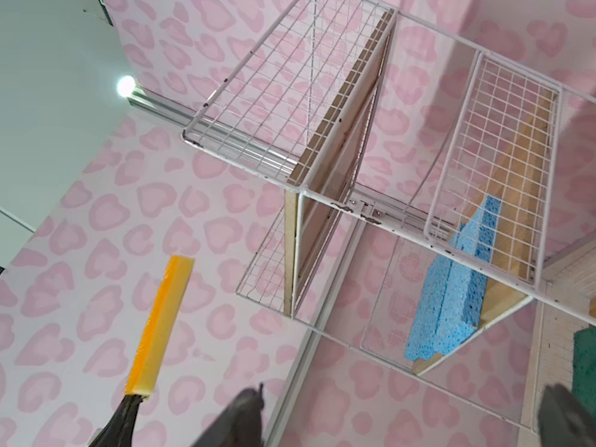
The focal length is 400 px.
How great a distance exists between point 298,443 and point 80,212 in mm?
580

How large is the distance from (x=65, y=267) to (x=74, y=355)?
15.2 centimetres

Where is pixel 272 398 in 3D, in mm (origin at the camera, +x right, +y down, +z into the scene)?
(-33, 286, 773)

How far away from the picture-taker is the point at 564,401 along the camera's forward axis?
0.254 feet

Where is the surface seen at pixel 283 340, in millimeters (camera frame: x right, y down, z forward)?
(-17, 201, 805)

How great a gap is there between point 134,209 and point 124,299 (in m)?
0.167

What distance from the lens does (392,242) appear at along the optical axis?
2.821ft

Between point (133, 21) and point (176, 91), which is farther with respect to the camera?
point (176, 91)

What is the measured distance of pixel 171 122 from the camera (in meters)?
0.969

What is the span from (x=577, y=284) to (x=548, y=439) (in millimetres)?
645

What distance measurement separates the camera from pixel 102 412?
0.786 m

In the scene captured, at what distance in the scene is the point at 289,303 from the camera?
18.28 inches

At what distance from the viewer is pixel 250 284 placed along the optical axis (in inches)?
33.42

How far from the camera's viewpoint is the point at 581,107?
1.445 feet

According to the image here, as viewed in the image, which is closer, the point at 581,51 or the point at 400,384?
the point at 581,51

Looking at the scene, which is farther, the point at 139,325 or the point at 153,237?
the point at 153,237

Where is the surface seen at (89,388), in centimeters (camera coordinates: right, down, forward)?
(-32.4, 24.9, 79.9)

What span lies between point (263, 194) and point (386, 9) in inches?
23.74

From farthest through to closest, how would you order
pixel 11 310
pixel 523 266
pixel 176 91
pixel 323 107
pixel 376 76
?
pixel 176 91 → pixel 11 310 → pixel 323 107 → pixel 376 76 → pixel 523 266

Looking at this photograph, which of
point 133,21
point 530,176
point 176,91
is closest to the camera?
point 530,176

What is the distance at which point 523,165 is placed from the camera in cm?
29.6

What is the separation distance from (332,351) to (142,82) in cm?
67.6

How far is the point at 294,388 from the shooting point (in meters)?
0.738
